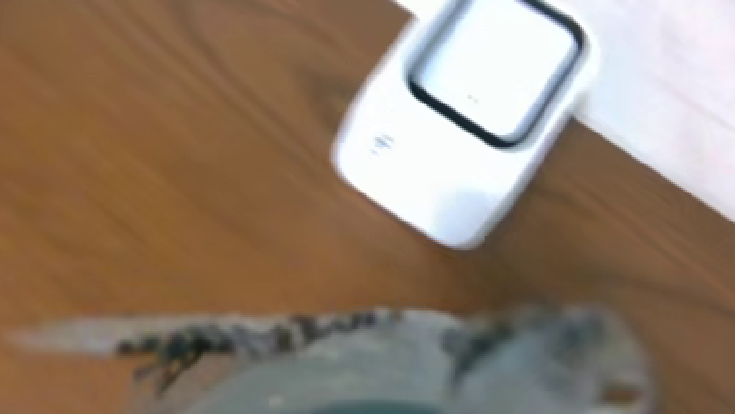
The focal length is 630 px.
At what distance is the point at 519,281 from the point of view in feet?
1.170

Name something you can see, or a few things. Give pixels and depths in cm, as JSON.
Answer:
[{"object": "small white box-shaped scanner", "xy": [465, 105], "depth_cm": 31.9}]

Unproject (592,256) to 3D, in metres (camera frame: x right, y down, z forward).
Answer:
(0.133, 0.030, 0.382)

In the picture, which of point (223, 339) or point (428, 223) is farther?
point (428, 223)

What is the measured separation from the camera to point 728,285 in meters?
0.400

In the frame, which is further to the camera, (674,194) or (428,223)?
(674,194)

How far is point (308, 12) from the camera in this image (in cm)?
41.9

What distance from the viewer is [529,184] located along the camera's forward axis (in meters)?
0.397

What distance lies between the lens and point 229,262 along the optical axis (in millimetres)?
312

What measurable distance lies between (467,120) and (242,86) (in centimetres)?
13.8

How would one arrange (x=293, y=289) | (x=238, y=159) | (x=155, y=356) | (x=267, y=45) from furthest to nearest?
(x=267, y=45) > (x=238, y=159) > (x=293, y=289) > (x=155, y=356)

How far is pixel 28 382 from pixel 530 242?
273 millimetres

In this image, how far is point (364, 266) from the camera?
33.3cm

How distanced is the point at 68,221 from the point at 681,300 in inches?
13.68

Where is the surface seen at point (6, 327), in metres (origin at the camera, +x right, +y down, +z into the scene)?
(-0.160, 0.054, 0.265)

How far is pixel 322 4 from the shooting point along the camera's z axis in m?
0.427

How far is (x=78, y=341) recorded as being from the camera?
27.1cm

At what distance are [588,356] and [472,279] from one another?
75 millimetres
